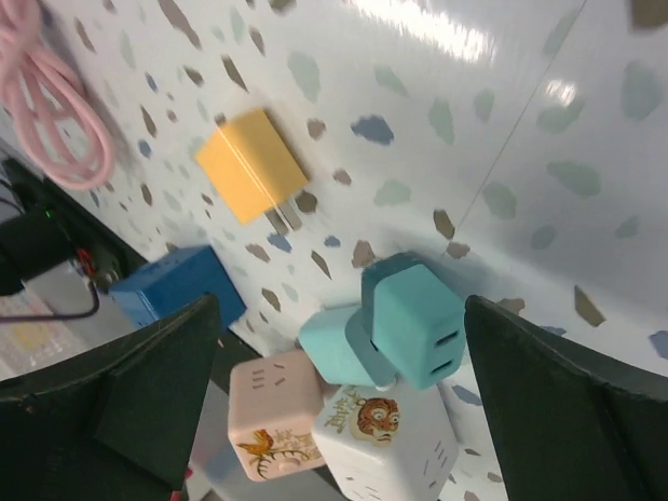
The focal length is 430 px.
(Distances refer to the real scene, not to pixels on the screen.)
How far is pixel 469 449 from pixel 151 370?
0.211 meters

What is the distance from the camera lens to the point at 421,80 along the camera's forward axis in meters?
0.148

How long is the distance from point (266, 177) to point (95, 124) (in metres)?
0.171

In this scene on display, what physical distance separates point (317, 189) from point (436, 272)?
70 millimetres

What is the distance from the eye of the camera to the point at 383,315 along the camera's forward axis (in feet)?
0.585

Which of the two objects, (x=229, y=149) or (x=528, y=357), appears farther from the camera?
(x=229, y=149)

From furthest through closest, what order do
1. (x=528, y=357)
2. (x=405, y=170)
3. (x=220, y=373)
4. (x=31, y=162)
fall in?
(x=31, y=162)
(x=220, y=373)
(x=405, y=170)
(x=528, y=357)

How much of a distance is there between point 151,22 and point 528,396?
0.238 meters

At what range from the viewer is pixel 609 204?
0.132m

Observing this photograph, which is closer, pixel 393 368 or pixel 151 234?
pixel 393 368

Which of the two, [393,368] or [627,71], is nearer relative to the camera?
[627,71]

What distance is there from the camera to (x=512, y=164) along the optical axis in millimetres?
144

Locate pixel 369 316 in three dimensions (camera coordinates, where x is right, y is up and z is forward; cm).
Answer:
(1.6, -3.0, 19.0)

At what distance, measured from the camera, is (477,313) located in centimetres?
13.4

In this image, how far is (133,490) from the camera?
0.298 feet

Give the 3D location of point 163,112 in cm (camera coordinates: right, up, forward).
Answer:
(-10.1, 8.2, 25.5)

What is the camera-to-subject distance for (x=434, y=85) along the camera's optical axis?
147mm

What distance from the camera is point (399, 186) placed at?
0.584 ft

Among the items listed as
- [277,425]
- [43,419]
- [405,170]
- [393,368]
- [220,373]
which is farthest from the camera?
[220,373]

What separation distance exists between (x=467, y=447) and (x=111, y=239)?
0.362m

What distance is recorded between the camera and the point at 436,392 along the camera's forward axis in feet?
0.759

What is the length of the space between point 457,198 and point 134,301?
0.220 meters

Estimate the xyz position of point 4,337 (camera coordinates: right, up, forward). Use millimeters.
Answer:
(-554, -146, 720)
